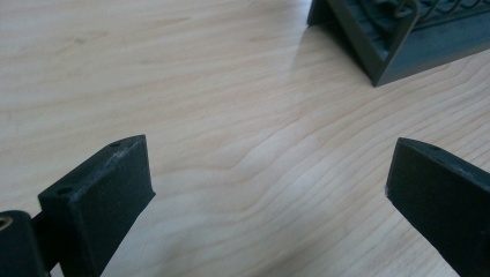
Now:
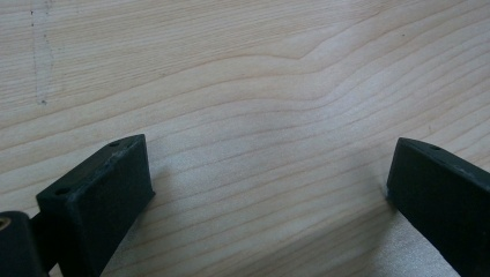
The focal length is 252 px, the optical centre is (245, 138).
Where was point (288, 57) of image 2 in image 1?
[220, 167]
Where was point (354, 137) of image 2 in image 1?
[280, 246]
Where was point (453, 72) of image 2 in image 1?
[362, 170]
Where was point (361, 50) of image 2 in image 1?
[284, 155]
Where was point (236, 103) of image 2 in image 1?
[170, 220]
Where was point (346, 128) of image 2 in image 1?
[273, 237]
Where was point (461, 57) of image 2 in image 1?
[367, 155]
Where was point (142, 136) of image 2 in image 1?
on the gripper
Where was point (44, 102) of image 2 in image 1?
out of view
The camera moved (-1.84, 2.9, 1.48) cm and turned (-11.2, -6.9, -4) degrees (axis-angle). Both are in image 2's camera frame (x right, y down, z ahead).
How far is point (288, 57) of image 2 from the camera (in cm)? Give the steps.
Same point in image 1: (220, 167)
Lens distortion: small
With the camera's turn undone = (220, 167) rotated by (11.2, 6.9, 4) degrees = (250, 117)
Disparity in y = 117 − 57 = 60 px
Pixels from centre = 117 − 138 = -21 px
Depth = (focal length × move down − pixels from centre × move ahead) ÷ disparity = (252 × 2.9 − (-21) × 1.48) ÷ 60 = (730.8 − (-31.08)) ÷ 60 = 761.88 ÷ 60 = 12.7 cm
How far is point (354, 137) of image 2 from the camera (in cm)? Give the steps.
Same point in image 1: (280, 246)
Lens distortion: small
With the camera's turn undone = (280, 246) rotated by (11.2, 6.9, 4) degrees = (303, 196)
Disparity in y = 196 − 137 = 59 px
Pixels from centre = 196 − 138 = 58 px
Depth = (focal length × move down − pixels from centre × move ahead) ÷ disparity = (252 × 2.9 − 58 × 1.48) ÷ 59 = (730.8 − 85.84) ÷ 59 = 644.96 ÷ 59 = 10.9 cm
